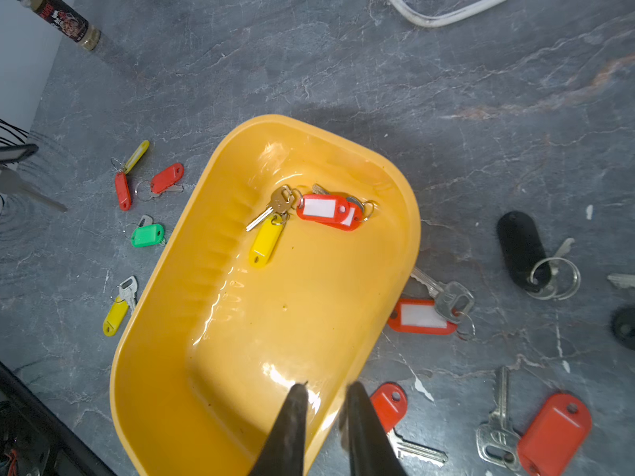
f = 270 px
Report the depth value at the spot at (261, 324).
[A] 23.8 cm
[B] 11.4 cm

[A] 23.8 cm

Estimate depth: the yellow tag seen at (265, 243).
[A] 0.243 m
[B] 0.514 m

[A] 0.243 m

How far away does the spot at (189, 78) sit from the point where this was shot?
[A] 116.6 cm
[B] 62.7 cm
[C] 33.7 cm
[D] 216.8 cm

[C] 33.7 cm

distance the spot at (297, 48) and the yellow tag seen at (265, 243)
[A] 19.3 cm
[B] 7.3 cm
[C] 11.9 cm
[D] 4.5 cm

[A] 19.3 cm

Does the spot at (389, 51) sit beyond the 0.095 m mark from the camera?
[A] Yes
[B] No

[A] Yes

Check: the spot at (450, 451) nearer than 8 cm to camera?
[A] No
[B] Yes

[A] No

